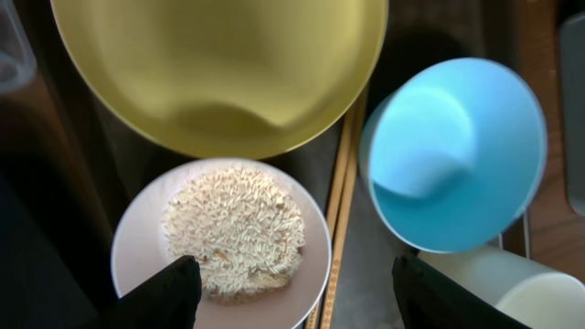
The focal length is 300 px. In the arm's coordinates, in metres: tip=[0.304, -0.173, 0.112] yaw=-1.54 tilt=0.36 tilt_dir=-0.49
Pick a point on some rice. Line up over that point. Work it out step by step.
Rice: pixel (232, 220)
Where the gripper would land: (264, 194)
Gap right in the image ≈ -0.021 m
Gap up in the image ≈ -0.017 m
Image right, in the arm's axes = (cos(yaw), sin(yaw)) = (cos(-1.54), sin(-1.54)) = (0.031, -1.000)
Image up, in the arm's axes = (-sin(yaw), cos(yaw)) = (1.000, 0.031)
Move = gap right × image right + gap up × image up = -0.021 × (0.031, -1.000) + (-0.017) × (1.000, 0.031) = (-0.018, 0.020) m
New position = tip + move = (0.304, -0.173) + (-0.018, 0.020) = (0.286, -0.153) m
Distance to move = √((-0.018)² + 0.020²) = 0.027 m
Lined up already (within 0.02 m)? 0.027 ≥ 0.02, so no
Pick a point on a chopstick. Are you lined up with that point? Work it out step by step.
Chopstick: pixel (342, 160)
Where the gripper would land: (264, 194)
Gap right in the image ≈ 0.057 m
Gap up in the image ≈ 0.020 m
Image right, in the arm's axes = (cos(yaw), sin(yaw)) = (cos(-1.54), sin(-1.54)) = (0.031, -1.000)
Image up, in the arm's axes = (-sin(yaw), cos(yaw)) = (1.000, 0.031)
Move = gap right × image right + gap up × image up = 0.057 × (0.031, -1.000) + 0.020 × (1.000, 0.031) = (0.022, -0.056) m
New position = tip + move = (0.304, -0.173) + (0.022, -0.056) = (0.326, -0.229) m
Distance to move = √(0.022² + (-0.056)²) = 0.060 m
Lined up (within 0.02 m)? 0.060 ≥ 0.02, so no
